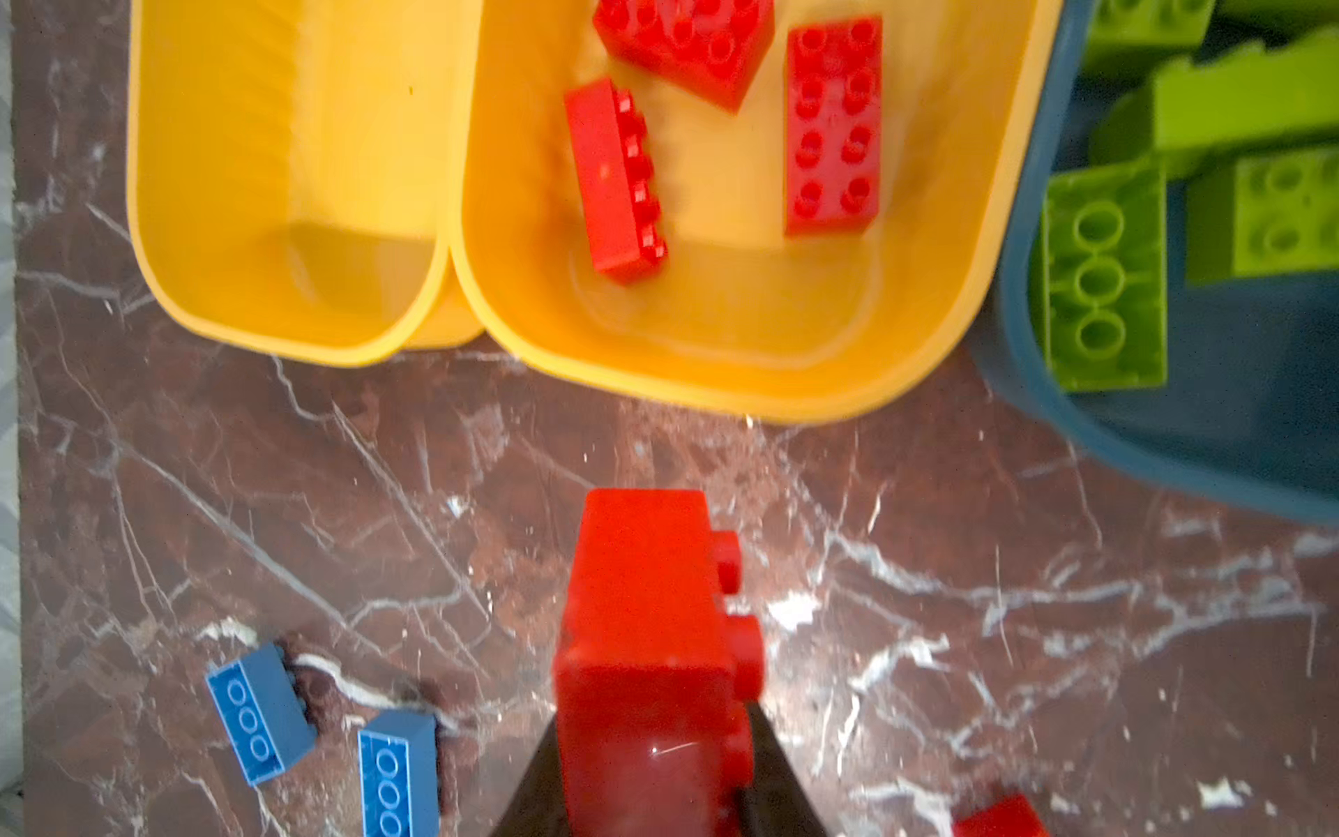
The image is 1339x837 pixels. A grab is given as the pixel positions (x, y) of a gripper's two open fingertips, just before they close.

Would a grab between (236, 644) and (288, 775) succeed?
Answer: Yes

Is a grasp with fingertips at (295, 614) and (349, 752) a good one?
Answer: No

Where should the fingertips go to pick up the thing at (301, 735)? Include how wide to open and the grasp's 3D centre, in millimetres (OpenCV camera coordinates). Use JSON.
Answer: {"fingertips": [[239, 640], [287, 776]], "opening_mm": 83, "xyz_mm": [-238, 164, 288]}

